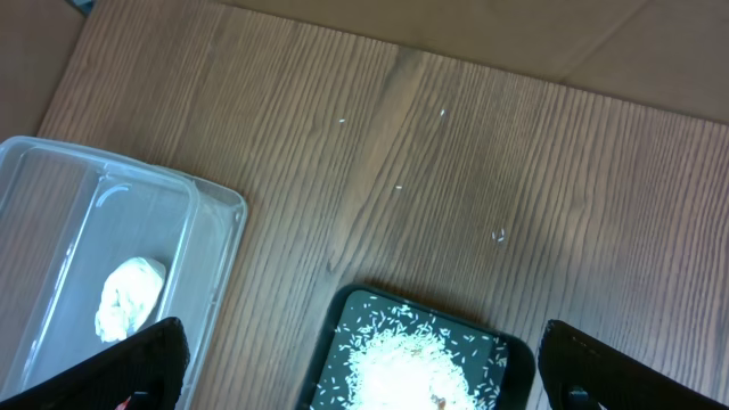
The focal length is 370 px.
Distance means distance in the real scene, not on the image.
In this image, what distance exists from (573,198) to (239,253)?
1.154 feet

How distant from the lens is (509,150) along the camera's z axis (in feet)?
1.277

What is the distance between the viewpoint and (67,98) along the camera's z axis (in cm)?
43.4

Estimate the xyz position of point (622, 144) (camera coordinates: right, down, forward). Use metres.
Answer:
(0.272, -0.062, 0.382)

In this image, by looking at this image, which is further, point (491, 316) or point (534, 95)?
point (534, 95)

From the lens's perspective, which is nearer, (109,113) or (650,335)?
(650,335)

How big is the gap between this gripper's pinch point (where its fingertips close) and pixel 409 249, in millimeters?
291

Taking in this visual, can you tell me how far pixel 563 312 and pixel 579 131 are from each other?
188mm

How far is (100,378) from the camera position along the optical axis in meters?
0.065

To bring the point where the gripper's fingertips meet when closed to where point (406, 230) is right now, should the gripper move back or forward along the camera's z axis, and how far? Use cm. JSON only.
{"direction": "forward", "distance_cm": 29.0}

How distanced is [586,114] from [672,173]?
0.103 m

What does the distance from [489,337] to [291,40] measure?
0.385m

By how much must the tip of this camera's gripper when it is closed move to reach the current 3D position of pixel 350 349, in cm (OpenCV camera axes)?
(-1.1, 11.0, 27.1)

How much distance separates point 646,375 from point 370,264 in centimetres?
32.2

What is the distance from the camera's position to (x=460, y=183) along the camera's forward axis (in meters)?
0.388

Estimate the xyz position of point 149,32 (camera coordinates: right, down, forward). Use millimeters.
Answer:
(-253, -205, 438)

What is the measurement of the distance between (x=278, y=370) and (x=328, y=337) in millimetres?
61

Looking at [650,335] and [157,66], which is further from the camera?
[157,66]

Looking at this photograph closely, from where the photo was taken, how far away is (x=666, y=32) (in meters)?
0.289

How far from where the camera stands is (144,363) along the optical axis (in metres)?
0.077

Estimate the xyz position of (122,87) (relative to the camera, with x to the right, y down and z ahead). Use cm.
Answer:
(-28.1, -13.7, 43.0)

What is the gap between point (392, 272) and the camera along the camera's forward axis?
14.93 inches

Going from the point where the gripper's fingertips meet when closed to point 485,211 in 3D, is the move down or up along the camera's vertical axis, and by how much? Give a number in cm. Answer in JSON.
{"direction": "up", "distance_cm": 2.7}

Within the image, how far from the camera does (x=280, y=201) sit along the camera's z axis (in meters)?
0.397

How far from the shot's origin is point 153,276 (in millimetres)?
358
